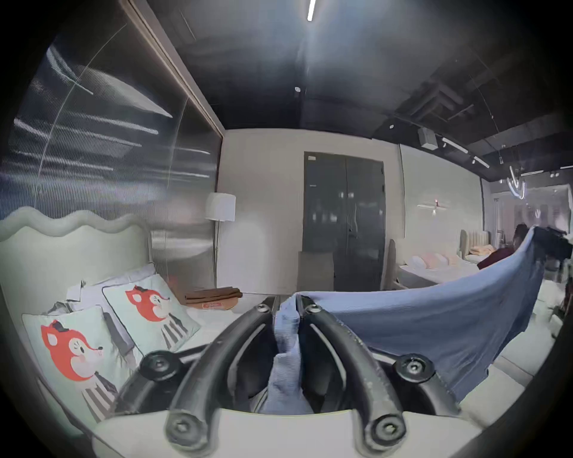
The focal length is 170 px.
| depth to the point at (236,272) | 2.5 m. |
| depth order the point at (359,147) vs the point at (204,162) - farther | The point at (359,147). |
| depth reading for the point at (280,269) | 2.5 m. |
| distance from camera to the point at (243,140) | 2.5 m. |
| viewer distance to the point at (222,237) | 2.5 m. |
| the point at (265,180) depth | 2.5 m. |
